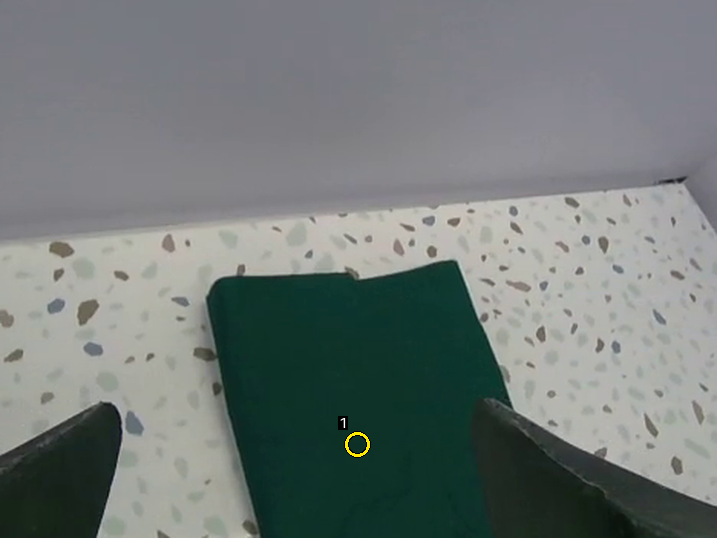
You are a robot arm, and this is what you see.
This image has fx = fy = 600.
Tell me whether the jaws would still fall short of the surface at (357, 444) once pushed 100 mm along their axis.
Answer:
yes
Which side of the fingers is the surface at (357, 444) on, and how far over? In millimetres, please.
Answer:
34 mm right
